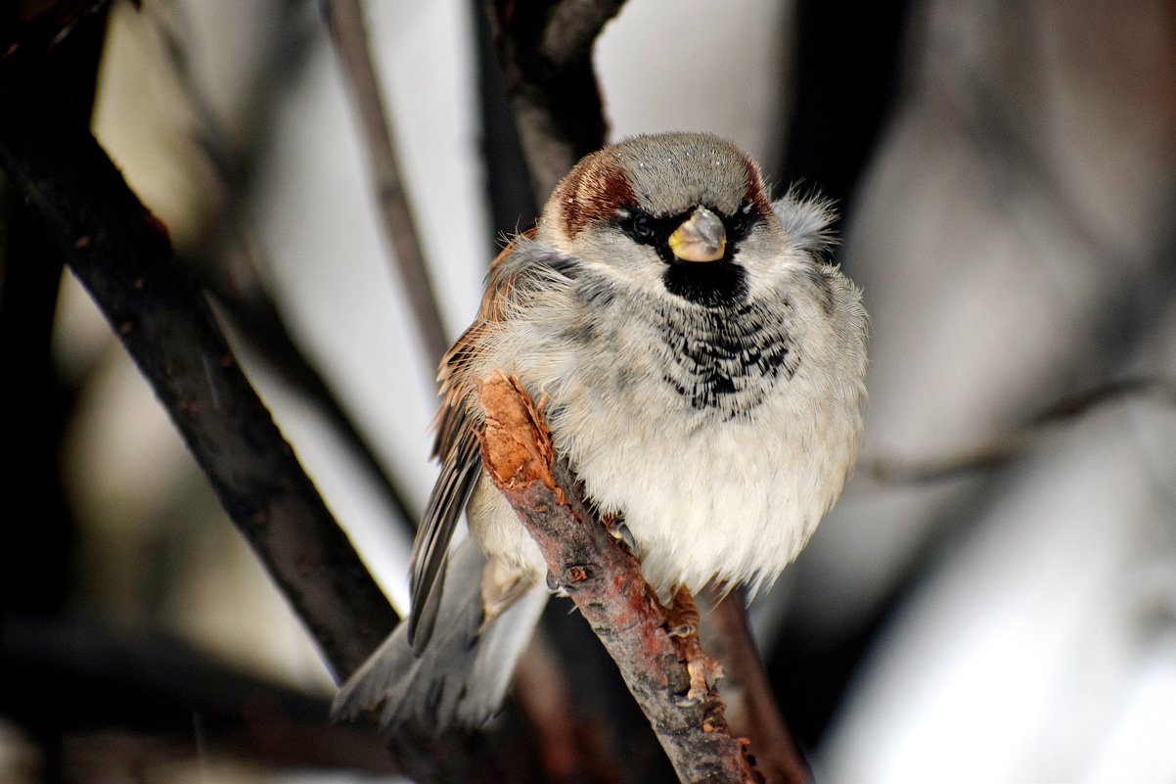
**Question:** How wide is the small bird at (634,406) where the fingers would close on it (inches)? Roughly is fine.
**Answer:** Looks like 3 in.

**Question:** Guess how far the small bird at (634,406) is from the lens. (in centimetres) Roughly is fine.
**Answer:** About 25 cm from the camera.

